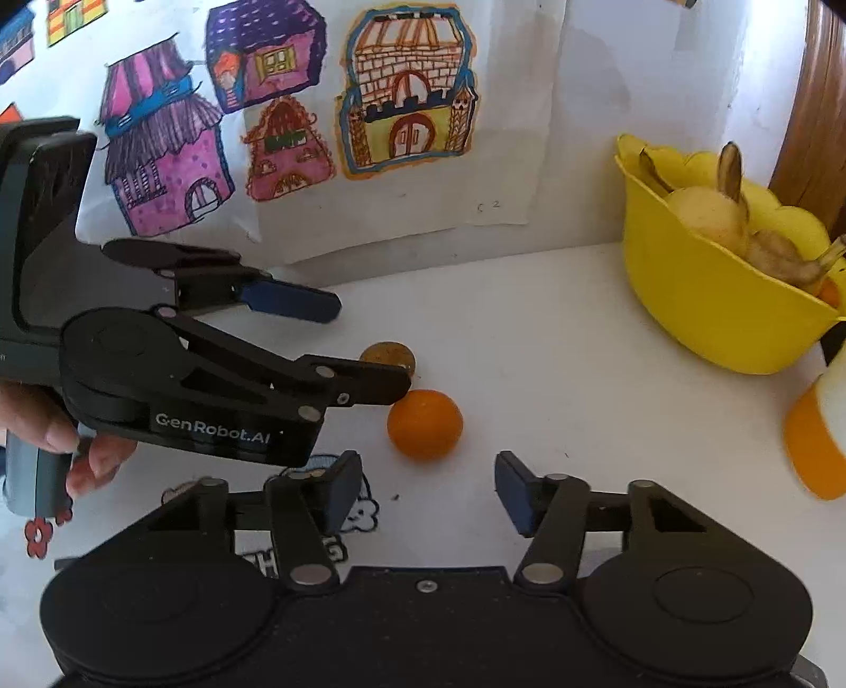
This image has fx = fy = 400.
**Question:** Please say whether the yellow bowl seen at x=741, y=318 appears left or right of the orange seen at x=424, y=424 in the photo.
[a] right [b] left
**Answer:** a

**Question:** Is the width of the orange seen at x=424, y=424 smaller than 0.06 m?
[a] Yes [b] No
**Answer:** a

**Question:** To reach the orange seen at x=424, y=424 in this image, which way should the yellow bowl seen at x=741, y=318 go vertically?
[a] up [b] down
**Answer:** b

